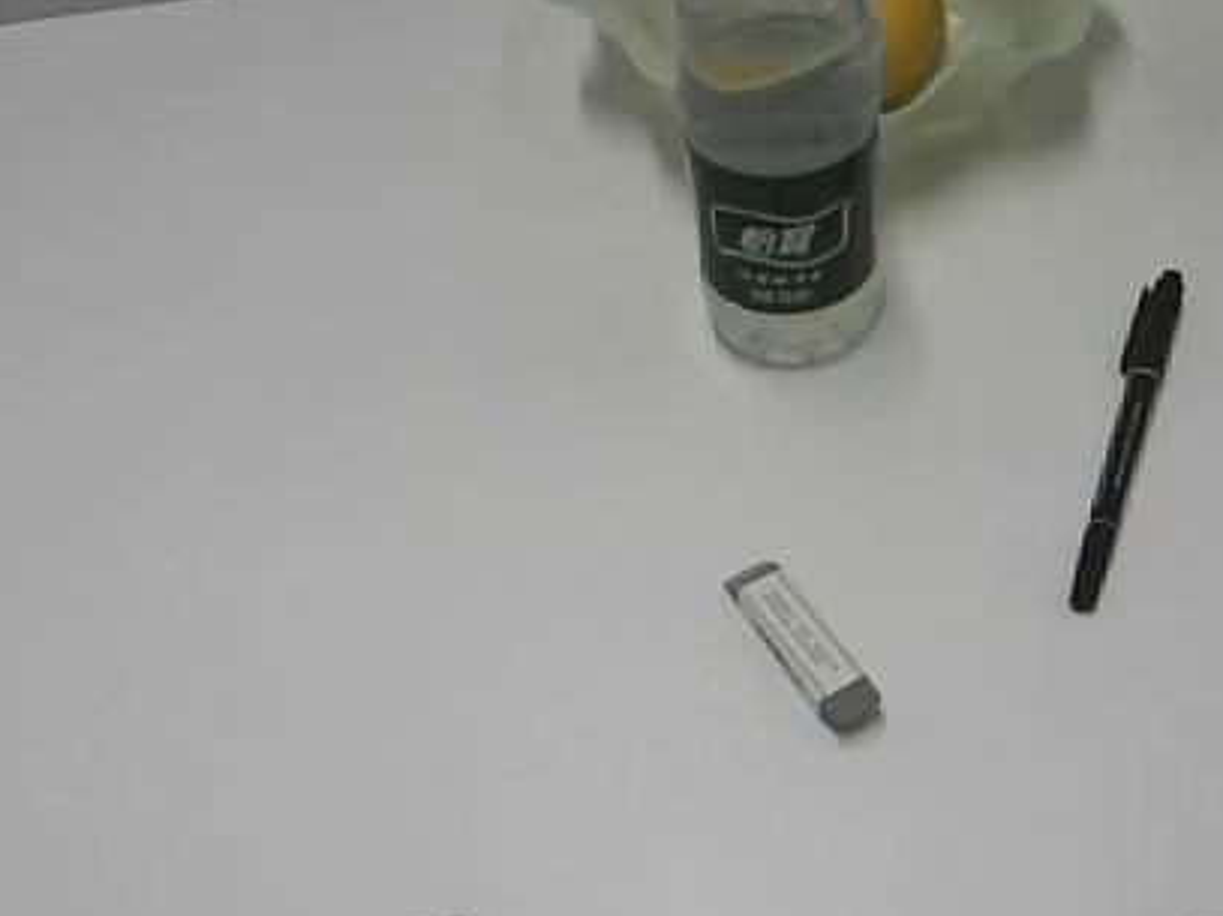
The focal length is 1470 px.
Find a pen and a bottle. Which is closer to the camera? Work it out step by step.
Pen: pixel (1146, 352), depth ~ 46.8 cm
Bottle: pixel (779, 46), depth ~ 40.5 cm
Compare the depths: 40.5 < 46.8
Closer: bottle
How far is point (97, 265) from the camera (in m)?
0.538
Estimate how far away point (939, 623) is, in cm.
42.1
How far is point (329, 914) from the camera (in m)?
0.377
